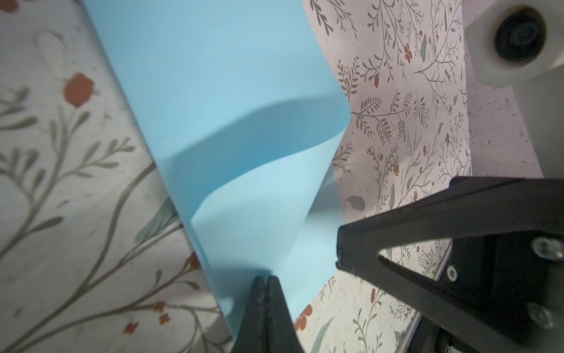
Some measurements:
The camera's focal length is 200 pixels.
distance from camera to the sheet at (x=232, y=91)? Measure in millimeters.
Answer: Approximately 86 millimetres.
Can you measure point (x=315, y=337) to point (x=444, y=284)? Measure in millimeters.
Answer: approx 78 millimetres
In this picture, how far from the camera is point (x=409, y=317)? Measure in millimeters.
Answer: About 213 millimetres.
